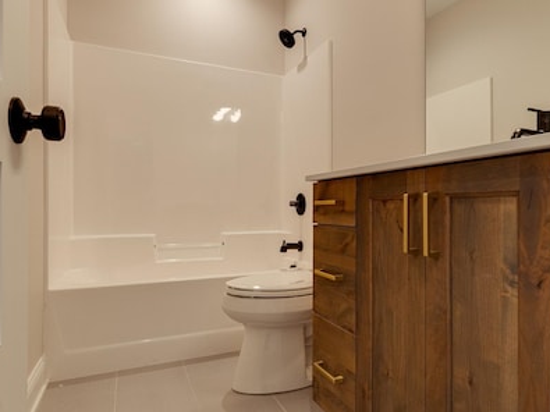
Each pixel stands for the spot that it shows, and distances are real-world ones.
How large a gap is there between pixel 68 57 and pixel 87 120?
14.9 inches

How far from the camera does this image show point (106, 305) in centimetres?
215

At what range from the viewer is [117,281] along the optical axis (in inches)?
91.6

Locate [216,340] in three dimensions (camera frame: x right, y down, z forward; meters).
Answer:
(-0.32, 0.77, 2.33)

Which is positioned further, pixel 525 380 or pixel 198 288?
pixel 198 288

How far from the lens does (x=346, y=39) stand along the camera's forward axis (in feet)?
7.10

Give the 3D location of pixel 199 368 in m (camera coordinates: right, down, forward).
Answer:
(-0.39, 0.86, 2.17)

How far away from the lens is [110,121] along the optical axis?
2679 mm

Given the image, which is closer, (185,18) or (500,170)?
(500,170)

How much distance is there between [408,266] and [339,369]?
20.9 inches

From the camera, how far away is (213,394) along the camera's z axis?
1844mm

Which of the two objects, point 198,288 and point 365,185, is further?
point 198,288

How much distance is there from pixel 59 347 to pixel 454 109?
215cm

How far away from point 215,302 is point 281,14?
87.3 inches

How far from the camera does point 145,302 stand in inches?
87.2

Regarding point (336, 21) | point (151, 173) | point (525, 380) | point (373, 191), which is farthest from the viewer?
point (151, 173)

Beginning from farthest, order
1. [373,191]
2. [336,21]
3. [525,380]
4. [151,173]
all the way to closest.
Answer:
[151,173] → [336,21] → [373,191] → [525,380]

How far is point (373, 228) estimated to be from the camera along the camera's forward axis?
3.71 feet

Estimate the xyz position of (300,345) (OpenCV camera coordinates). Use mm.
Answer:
(130, 670, 1893)

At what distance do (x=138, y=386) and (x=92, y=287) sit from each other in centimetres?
55

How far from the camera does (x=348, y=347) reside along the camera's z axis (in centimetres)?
125

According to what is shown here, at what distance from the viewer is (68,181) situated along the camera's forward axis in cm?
255

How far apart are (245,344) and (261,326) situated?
5.9 inches
